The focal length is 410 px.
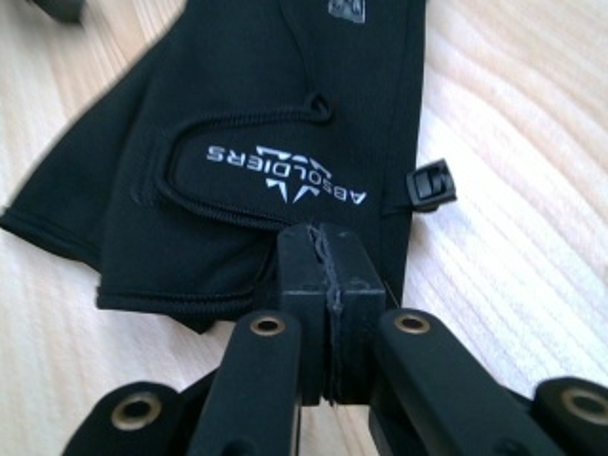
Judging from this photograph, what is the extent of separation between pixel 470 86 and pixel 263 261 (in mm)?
113

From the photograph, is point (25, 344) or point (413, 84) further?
point (413, 84)

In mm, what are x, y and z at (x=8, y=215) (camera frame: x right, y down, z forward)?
(-107, -4, 142)

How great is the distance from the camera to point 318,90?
0.492 ft

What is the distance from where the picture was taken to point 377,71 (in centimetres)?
16.0

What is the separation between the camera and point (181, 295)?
10.4 cm

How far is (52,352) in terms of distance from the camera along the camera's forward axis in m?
0.131

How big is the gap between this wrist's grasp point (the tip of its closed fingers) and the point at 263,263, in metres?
0.013

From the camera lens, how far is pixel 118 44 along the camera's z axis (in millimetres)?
191

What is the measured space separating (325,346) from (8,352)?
0.118m

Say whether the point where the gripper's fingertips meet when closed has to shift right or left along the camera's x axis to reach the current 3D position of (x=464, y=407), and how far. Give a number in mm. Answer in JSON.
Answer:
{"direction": "right", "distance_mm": 18}

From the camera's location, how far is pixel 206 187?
114 mm

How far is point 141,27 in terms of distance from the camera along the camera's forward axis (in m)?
0.195

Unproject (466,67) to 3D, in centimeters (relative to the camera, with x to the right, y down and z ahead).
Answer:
(6.5, -6.5, 17.0)

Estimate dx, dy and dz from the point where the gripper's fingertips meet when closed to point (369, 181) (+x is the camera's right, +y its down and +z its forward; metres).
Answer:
(0.019, -0.021, 0.019)

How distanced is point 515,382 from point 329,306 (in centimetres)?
7.5

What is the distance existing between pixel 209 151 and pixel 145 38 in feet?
0.342

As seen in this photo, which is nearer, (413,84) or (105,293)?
(105,293)

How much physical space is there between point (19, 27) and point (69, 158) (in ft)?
0.365

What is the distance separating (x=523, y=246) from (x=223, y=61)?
0.406 ft

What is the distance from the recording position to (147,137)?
0.130m

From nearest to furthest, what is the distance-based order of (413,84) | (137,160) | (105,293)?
(105,293)
(137,160)
(413,84)

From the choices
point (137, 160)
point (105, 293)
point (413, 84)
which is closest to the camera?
point (105, 293)

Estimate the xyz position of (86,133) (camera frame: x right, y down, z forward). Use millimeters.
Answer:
(-84, -36, 154)

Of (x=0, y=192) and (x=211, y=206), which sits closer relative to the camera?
(x=211, y=206)

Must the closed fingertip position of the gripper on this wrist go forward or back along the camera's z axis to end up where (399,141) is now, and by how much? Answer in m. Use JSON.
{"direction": "forward", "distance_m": 0.029}

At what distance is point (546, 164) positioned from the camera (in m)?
0.149
